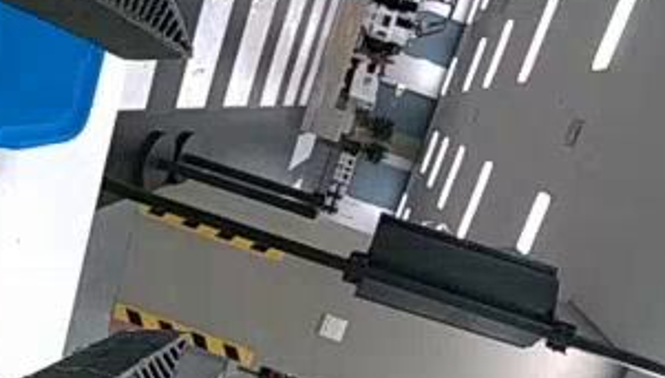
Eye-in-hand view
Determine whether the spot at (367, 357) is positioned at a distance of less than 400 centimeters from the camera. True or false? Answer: True
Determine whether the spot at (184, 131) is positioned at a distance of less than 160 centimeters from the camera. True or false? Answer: False
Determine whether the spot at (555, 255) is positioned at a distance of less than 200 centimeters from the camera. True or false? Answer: False
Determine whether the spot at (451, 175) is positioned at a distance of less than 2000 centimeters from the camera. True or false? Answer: True
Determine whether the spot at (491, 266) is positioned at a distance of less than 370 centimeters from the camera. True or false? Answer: True
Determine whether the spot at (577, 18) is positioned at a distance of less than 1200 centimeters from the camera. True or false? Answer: True
